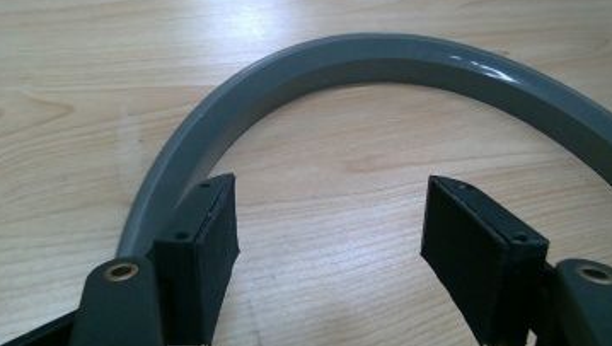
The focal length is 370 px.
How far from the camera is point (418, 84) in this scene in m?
0.20

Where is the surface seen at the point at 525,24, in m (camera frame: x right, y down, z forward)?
(0.154, -0.104, 0.263)

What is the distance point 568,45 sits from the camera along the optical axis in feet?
0.85

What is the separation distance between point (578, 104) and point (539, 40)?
0.08 m

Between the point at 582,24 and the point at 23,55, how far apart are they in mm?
355

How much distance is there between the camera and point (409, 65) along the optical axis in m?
0.19

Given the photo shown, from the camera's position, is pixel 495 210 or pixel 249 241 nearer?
pixel 495 210

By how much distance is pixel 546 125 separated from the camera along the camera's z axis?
7.90 inches

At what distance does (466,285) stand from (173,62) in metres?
0.16

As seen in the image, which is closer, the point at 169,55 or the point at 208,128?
the point at 208,128

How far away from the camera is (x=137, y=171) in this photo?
5.67 inches

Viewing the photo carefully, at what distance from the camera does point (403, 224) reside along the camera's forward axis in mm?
156

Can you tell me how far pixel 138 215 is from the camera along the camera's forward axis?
0.11 m

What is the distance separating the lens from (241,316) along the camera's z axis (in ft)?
0.41

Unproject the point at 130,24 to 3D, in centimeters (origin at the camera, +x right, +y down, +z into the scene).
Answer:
(-8.9, -7.5, 18.6)

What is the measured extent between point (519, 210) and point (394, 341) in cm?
9.0

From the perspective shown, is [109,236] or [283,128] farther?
[283,128]
